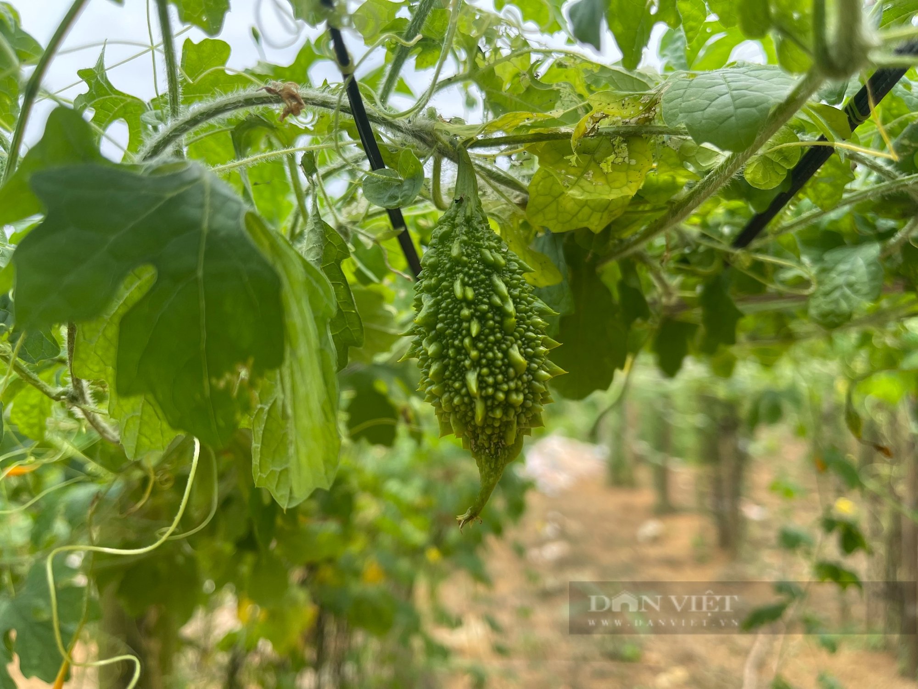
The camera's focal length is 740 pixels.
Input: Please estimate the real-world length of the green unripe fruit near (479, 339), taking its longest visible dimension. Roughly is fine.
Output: 11 centimetres.
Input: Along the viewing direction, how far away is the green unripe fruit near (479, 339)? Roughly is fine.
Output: 23 centimetres.
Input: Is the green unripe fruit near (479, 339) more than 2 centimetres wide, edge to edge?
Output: Yes.
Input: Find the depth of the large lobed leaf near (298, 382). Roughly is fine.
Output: 22 centimetres.
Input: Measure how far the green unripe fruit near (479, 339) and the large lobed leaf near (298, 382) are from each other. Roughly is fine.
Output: 6 centimetres.
